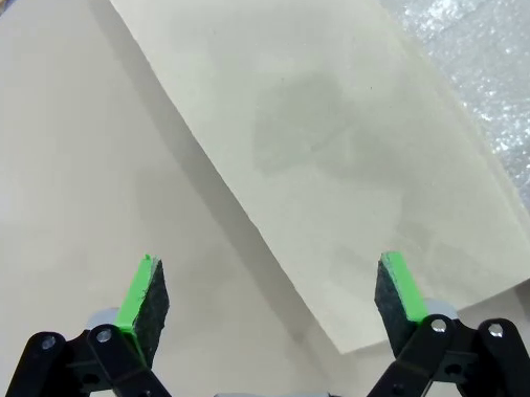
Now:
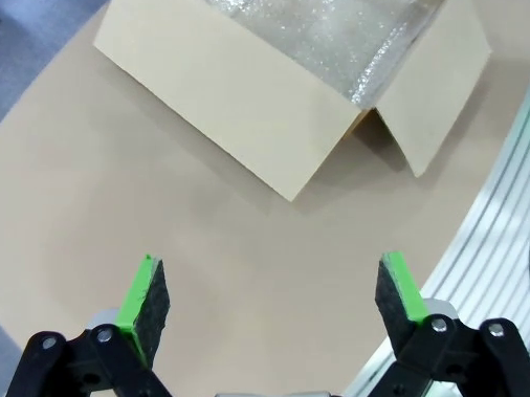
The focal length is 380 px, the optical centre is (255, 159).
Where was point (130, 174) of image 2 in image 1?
[91, 193]
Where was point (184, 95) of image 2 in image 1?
[198, 88]
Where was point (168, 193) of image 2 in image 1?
[140, 246]
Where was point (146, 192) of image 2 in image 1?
[107, 231]
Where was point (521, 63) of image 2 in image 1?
out of view
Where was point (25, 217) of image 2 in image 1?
out of view
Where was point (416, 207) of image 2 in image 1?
hidden
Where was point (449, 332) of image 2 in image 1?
on the gripper
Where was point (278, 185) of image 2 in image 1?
[326, 318]
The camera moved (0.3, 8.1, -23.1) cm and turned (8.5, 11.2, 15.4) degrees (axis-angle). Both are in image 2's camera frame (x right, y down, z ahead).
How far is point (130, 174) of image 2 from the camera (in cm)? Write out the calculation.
In image 1: (91, 193)
Lens distortion: too large to triangulate
Depth by eye ~ 45.8 cm
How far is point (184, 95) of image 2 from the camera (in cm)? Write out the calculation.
In image 1: (198, 88)
Lens distortion: small
Without the rotation = (198, 88) rotated by (-8.5, -11.2, -15.4) degrees = (111, 171)
Shift in y = 171 - 95 = 76 px
Pixels from centre = 171 - 159 = 12 px
Depth = (focal length * move down - pixels from centre * move ahead) / shift = (380 * 8.1 - 12 * (-23.1)) / 76 = (3078 - (-277.2)) / 76 = 3355.2 / 76 = 44.1 cm
